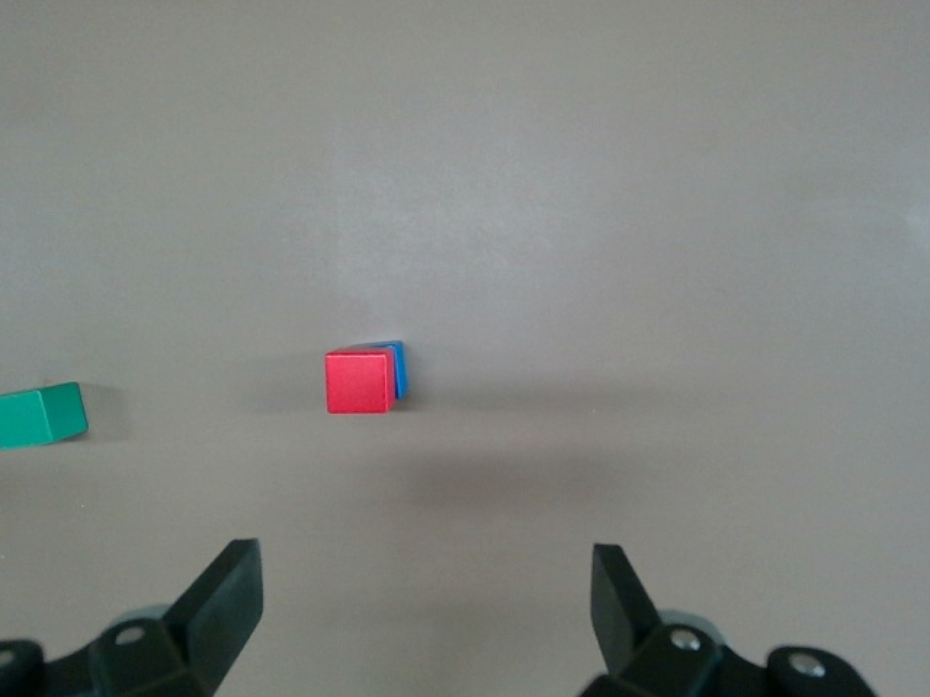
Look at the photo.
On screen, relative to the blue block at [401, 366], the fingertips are lower.
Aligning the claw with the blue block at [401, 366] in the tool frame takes 5cm left and 0cm up.
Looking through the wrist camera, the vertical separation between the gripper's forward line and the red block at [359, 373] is 1cm up.
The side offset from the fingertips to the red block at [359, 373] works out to 7cm left.
